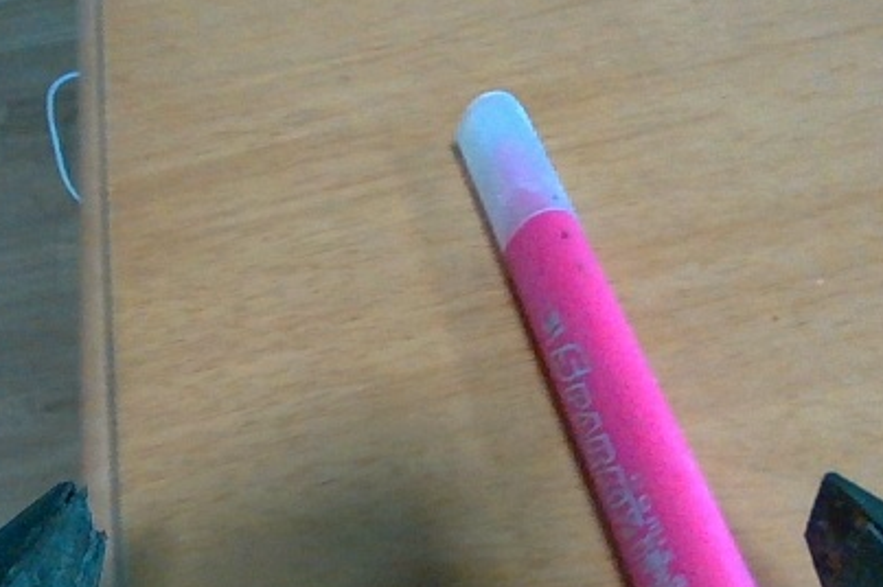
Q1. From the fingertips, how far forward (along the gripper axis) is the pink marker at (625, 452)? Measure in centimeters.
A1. around 3.0 cm

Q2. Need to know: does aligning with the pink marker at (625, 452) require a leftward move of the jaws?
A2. no

